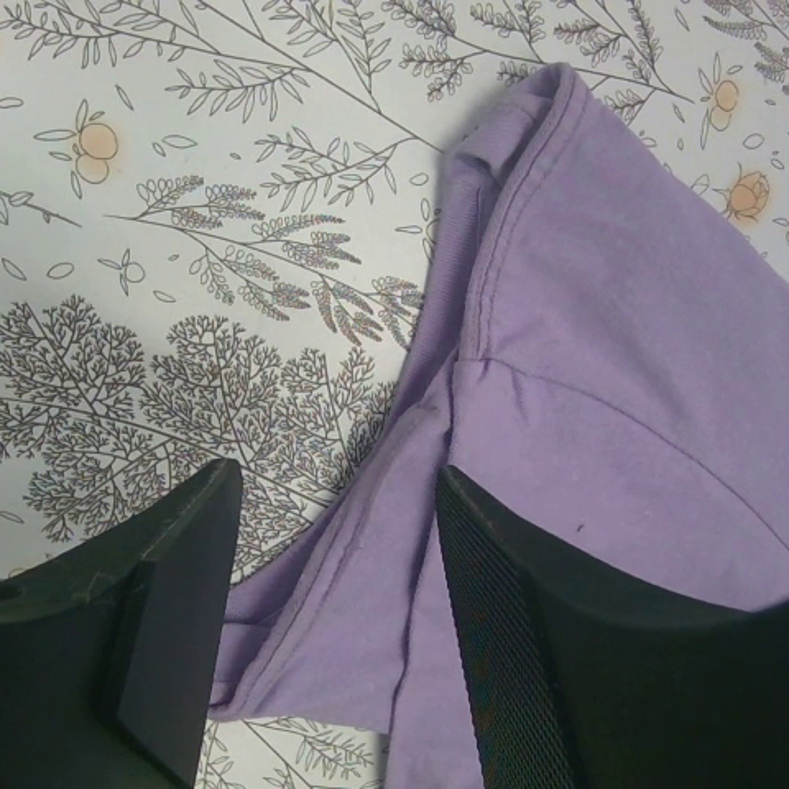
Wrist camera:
The t-shirt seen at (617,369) lies roughly 14.6 centimeters from the fingertips.
